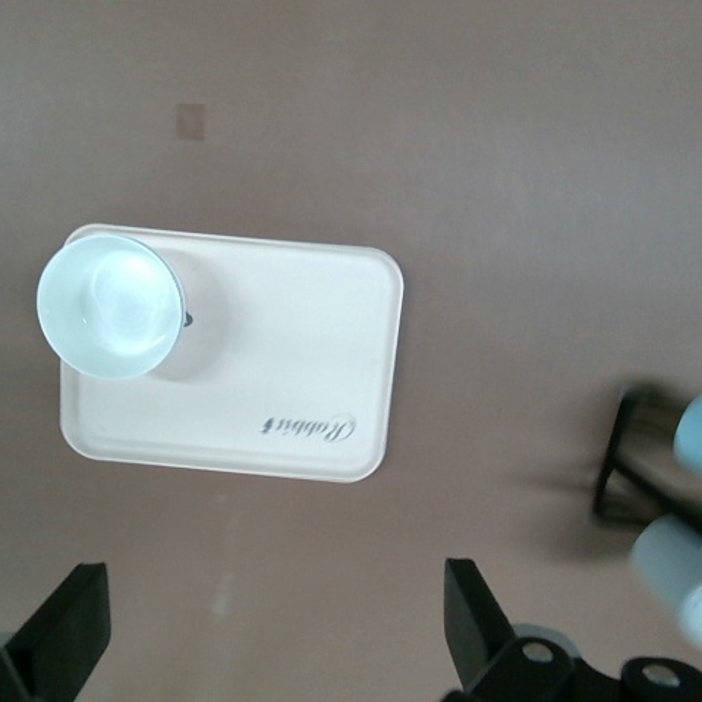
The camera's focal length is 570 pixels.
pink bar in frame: no
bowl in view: yes
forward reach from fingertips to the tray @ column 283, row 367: 15 in
